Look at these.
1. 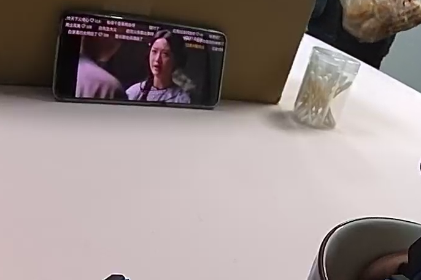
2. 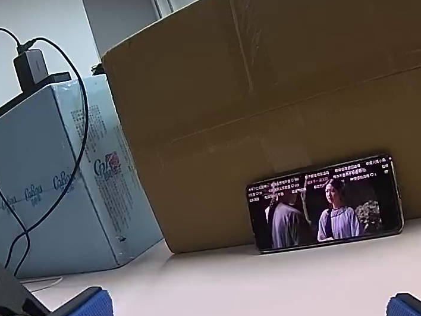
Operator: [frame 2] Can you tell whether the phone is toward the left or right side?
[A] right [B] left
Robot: A
